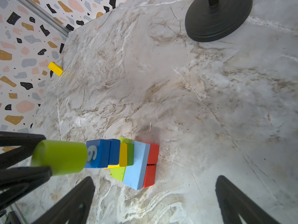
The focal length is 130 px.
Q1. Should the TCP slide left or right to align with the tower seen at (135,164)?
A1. Left

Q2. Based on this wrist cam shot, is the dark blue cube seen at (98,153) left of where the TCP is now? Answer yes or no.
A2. Yes

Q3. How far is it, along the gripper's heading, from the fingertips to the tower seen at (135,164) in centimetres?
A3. Approximately 7.0 cm

